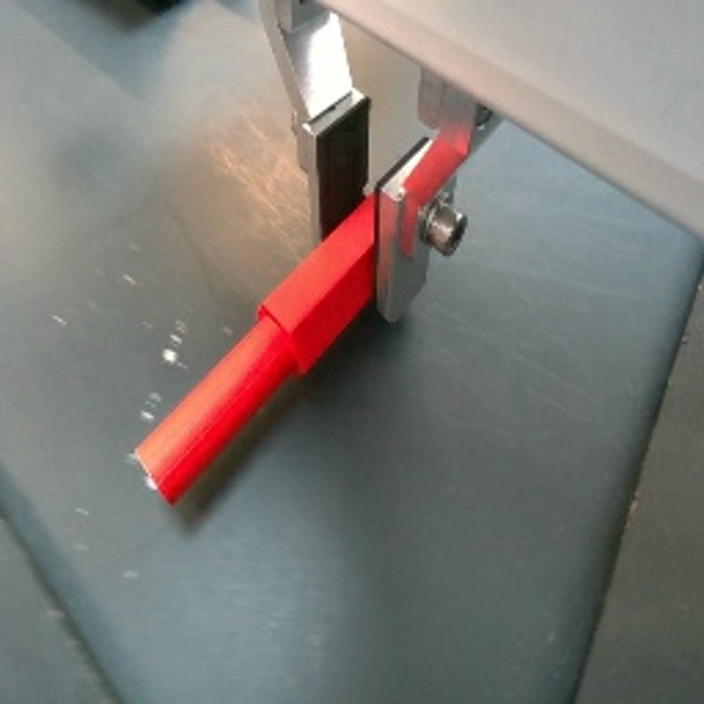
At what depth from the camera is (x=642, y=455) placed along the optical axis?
13.3cm

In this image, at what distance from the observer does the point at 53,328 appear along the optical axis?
151mm

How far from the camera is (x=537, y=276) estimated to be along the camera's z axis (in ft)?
0.533

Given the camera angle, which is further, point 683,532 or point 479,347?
point 479,347

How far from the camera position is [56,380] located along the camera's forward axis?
0.468ft

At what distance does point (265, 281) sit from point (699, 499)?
0.459ft

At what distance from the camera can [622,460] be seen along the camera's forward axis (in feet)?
0.435

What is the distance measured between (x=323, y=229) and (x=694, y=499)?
0.122 metres

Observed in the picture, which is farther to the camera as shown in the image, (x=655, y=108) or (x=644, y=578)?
(x=644, y=578)

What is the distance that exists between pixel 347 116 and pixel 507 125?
0.104 m

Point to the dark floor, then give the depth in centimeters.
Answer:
(416, 523), 12.4 centimeters

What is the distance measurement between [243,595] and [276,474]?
1.06 inches

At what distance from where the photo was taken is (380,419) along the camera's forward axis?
13.8 cm

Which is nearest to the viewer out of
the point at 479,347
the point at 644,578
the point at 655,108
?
the point at 655,108

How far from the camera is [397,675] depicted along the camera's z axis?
0.356 ft

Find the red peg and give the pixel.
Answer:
(254, 378)

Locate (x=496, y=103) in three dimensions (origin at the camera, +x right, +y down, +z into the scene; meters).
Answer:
(0.025, -0.031, 0.070)

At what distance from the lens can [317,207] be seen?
144mm

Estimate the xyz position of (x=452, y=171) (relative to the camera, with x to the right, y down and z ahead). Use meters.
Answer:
(0.031, -0.038, 0.121)
